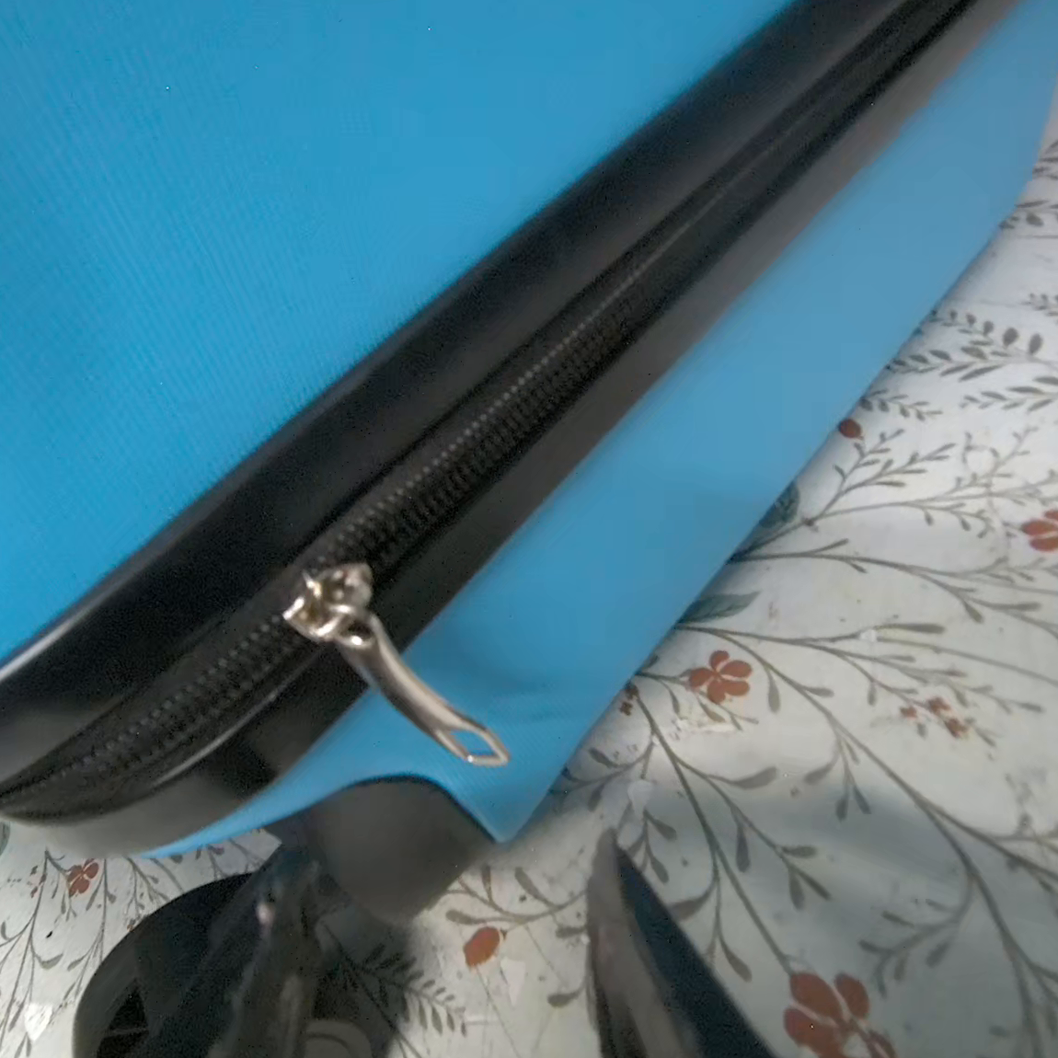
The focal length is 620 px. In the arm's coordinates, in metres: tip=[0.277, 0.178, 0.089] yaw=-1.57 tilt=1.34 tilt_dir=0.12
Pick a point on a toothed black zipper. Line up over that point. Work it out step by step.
Toothed black zipper: pixel (251, 654)
Spot straight below the gripper: (595, 1009)
Offset right in the picture ≈ -0.005 m
Offset up in the picture ≈ 0.011 m
Picture right, in the arm's axes = (cos(yaw), sin(yaw)) = (cos(-1.57), sin(-1.57)) = (0.001, -1.000)
Picture up, in the arm's axes = (-sin(yaw), cos(yaw)) = (1.000, 0.001)
Move = offset right × picture right + offset up × picture up = -0.005 × (0.001, -1.000) + 0.011 × (1.000, 0.001) = (0.011, 0.005) m
New position = tip + move = (0.277, 0.178) + (0.011, 0.005) = (0.288, 0.183) m
Distance to move = √(0.011² + 0.005²) = 0.012 m
Lined up already (within 0.02 m)? 0.012 < 0.02, so yes
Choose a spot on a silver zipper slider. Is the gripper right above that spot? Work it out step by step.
Silver zipper slider: pixel (331, 616)
Spot straight below the gripper: (595, 1009)
Offset right in the picture ≈ 0.005 m (measured parallel to the ground, though from here the point appears left of the landing spot)
Offset up in the picture ≈ 0.013 m
Picture right, in the arm's axes = (cos(yaw), sin(yaw)) = (cos(-1.57), sin(-1.57)) = (0.001, -1.000)
Picture up, in the arm's axes = (-sin(yaw), cos(yaw)) = (1.000, 0.001)
Move = offset right × picture right + offset up × picture up = 0.005 × (0.001, -1.000) + 0.013 × (1.000, 0.001) = (0.013, -0.005) m
New position = tip + move = (0.277, 0.178) + (0.013, -0.005) = (0.290, 0.173) m
Distance to move = √(0.013² + (-0.005)²) = 0.014 m
Lined up (within 0.02 m)? 0.014 < 0.02, so yes
